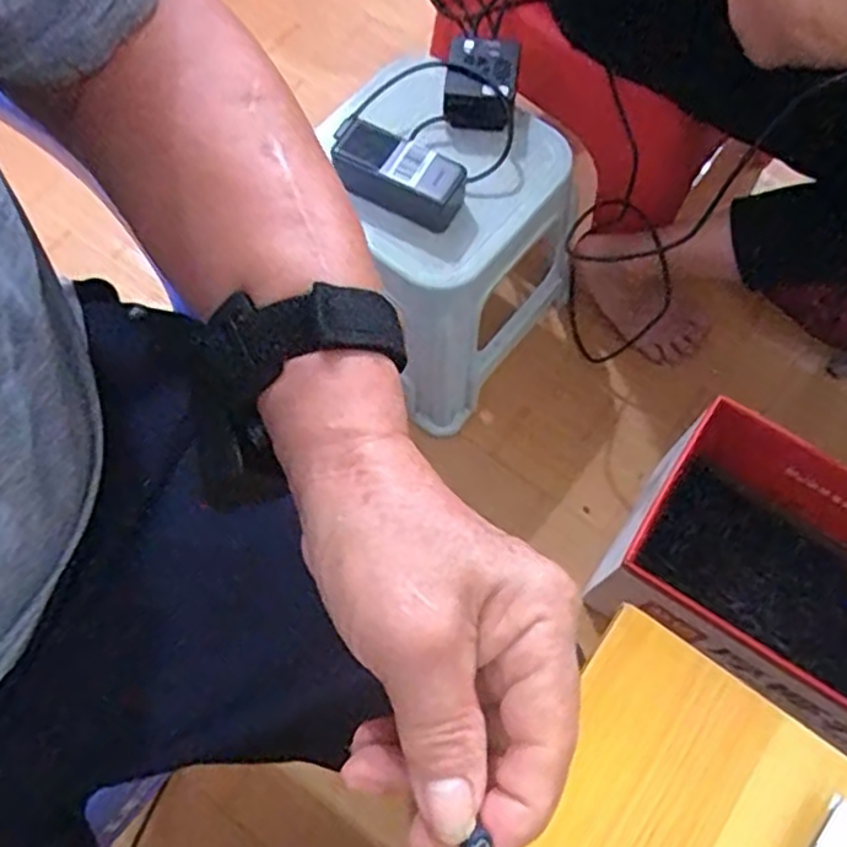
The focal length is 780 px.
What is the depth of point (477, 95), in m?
0.838
